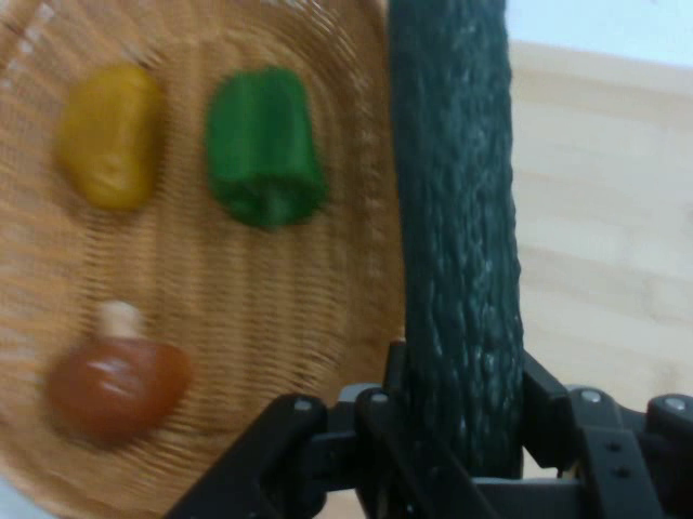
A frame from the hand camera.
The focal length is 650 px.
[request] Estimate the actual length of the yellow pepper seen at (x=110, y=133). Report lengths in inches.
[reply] Roughly 3.4 in.
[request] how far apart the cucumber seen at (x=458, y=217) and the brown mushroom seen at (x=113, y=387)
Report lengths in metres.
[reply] That's roughly 0.259 m.
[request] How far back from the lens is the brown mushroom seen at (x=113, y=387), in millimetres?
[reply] Roughly 343 mm from the viewpoint.
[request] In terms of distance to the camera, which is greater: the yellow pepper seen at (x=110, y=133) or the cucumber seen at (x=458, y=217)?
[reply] That would be the yellow pepper.
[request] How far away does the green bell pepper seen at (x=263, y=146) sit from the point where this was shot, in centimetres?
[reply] The camera is 35.2 cm from the green bell pepper seen at (x=263, y=146).
